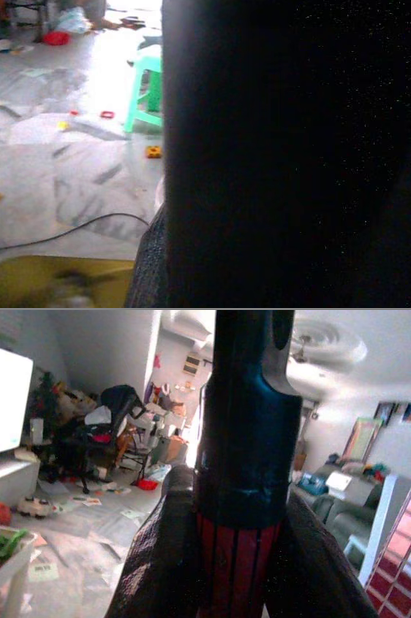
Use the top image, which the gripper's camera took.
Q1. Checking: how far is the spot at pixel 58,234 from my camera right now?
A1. 92.3cm

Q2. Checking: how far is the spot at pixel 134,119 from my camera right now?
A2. 143.7cm

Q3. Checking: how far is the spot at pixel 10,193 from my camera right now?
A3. 102.3cm

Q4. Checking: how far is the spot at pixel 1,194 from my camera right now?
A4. 101.4cm

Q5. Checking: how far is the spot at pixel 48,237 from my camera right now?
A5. 91.0cm

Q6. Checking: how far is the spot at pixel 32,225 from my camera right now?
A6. 93.3cm

